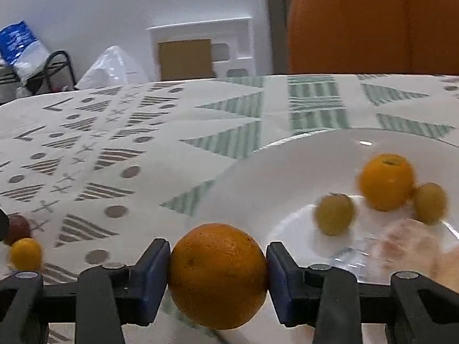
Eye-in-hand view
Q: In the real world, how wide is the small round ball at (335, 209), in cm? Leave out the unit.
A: 2.6
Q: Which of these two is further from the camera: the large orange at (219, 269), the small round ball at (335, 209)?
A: small round ball
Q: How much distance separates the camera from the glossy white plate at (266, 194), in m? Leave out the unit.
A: 0.260
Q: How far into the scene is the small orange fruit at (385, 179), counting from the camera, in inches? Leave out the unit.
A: 9.4
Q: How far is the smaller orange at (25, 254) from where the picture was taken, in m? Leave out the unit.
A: 0.248
